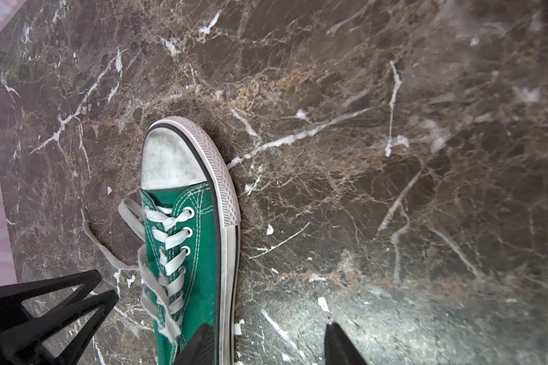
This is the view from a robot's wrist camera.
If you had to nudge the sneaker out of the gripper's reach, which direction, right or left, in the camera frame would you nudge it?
left
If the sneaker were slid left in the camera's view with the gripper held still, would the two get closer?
no
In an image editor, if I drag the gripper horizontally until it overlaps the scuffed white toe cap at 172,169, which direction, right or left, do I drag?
left
